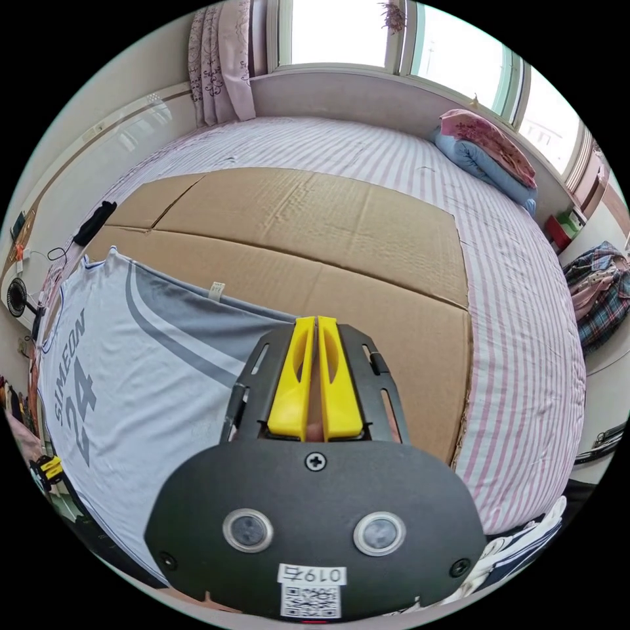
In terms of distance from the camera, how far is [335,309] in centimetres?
26.7

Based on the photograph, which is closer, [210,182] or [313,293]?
[313,293]

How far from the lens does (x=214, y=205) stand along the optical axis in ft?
1.27

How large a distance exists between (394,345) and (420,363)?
0.05 metres

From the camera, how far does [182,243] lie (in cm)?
33.5

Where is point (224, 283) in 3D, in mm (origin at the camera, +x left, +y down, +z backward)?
(148, -59, -286)

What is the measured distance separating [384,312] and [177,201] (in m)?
0.67

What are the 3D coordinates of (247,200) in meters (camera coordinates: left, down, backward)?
(0.163, -0.292, -0.384)

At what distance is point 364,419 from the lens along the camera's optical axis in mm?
61

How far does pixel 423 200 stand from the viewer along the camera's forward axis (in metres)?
0.41

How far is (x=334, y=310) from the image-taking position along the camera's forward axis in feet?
0.88

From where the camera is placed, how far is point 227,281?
11.36 inches

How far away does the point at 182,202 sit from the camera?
413 millimetres

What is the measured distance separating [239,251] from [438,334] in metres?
0.37

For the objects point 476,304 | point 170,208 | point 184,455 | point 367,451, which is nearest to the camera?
point 367,451

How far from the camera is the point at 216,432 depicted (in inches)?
7.68

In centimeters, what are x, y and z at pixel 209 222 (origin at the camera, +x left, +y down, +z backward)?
(24.2, -22.4, -35.6)

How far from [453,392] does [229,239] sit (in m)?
0.48

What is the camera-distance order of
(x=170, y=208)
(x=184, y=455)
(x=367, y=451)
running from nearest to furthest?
(x=367, y=451), (x=184, y=455), (x=170, y=208)

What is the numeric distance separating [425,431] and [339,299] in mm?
228

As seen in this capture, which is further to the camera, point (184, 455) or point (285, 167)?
point (285, 167)

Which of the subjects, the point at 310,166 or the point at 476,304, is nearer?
the point at 476,304

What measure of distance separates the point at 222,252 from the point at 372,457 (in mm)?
372
